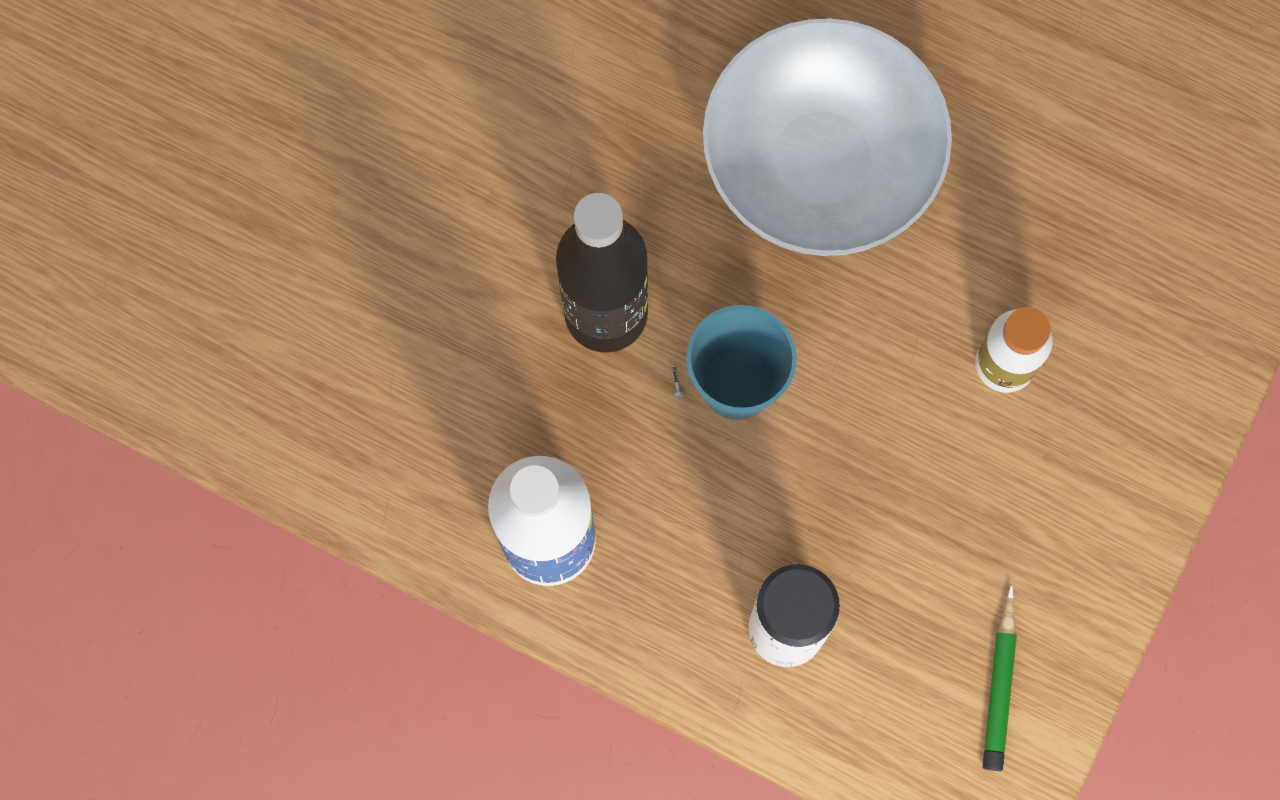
please estimate depth for the bottle @ (603,276)
Report lengths in meters. Answer in JSON.
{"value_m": 1.45}

please estimate depth for pixel (13,20)
Report lengths in meters. Answer in JSON.
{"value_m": 1.66}

please estimate depth for the cup @ (741,360)
Report lengths in meters. Answer in JSON.
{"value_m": 1.60}

please estimate depth for the marker @ (1000,689)
Report lengths in meters. Answer in JSON.
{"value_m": 1.54}

